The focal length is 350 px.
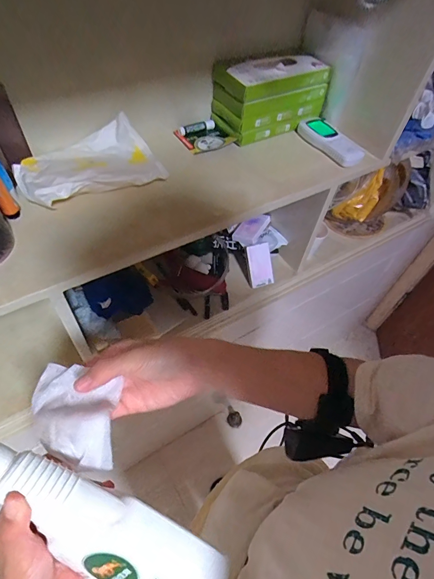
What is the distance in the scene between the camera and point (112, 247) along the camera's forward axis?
0.462 m

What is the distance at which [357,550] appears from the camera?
0.671 ft

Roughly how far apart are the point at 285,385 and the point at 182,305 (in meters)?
0.394

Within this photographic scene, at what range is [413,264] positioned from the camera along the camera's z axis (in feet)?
4.438

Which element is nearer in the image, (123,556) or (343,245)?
(123,556)

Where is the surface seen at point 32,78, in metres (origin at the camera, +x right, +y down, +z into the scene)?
(-0.467, -0.535, 0.878)

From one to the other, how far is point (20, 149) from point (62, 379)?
1.283ft

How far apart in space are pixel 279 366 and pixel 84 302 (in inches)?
14.33

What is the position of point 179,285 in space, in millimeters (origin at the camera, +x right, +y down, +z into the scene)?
(-78, -8, 719)

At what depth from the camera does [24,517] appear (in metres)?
0.235

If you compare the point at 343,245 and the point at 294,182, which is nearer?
the point at 294,182

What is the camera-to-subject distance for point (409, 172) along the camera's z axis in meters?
0.870

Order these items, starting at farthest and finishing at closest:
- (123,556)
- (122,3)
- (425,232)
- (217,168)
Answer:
(425,232) > (122,3) > (217,168) > (123,556)

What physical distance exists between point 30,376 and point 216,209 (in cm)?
43.3

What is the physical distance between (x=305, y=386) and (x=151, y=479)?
1.103 metres

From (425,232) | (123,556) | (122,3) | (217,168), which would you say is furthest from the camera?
(425,232)

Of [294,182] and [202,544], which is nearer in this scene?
[202,544]

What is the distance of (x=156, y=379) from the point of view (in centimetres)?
31.1

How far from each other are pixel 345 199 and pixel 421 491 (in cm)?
82.1

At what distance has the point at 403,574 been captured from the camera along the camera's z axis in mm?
176

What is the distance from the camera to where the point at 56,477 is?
9.90 inches

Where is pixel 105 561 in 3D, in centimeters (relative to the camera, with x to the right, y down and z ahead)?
(-7.8, 19.2, 24.4)

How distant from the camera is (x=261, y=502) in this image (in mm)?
414
